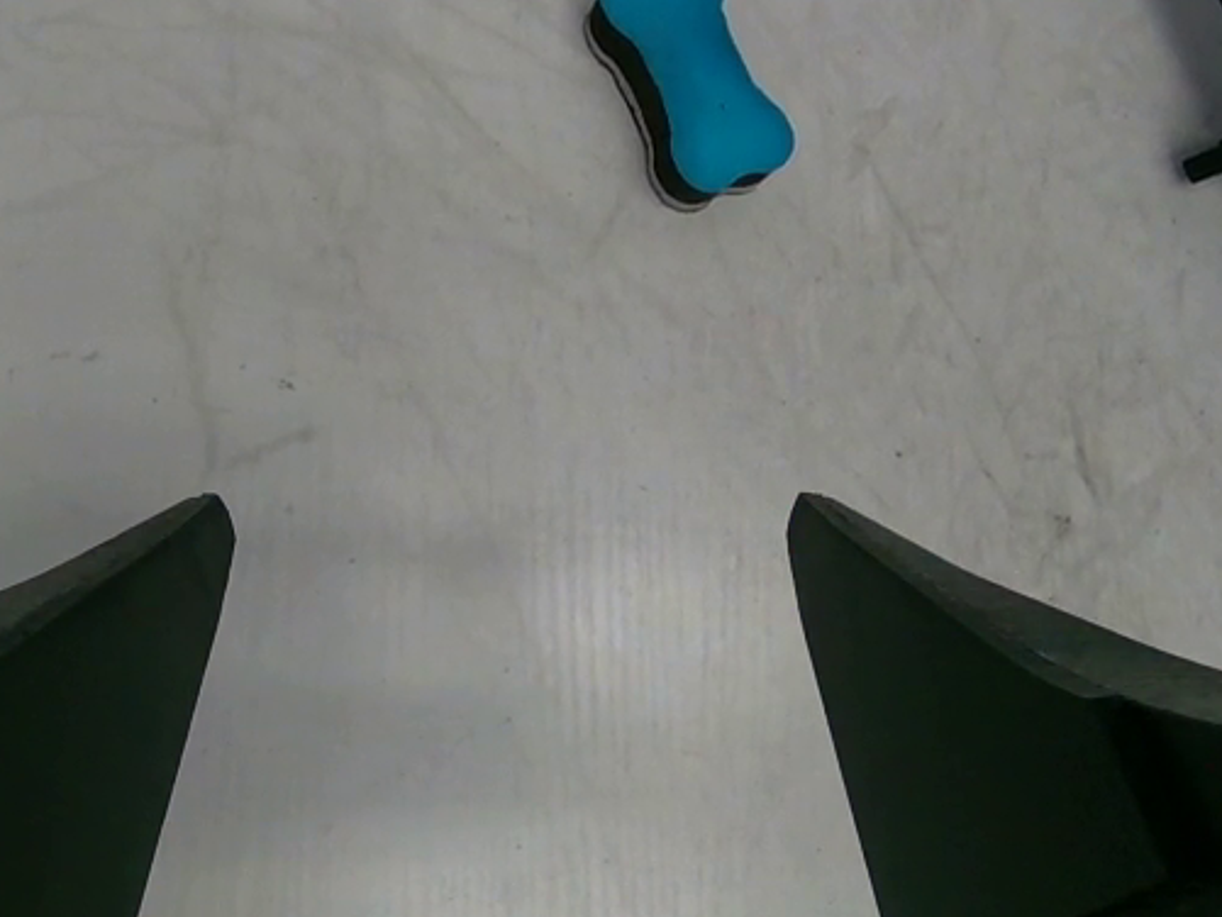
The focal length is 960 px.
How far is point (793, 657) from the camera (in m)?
0.273
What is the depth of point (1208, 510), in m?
0.309
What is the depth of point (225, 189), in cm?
26.2
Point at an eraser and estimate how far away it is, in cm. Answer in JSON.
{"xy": [715, 135], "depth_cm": 27.3}
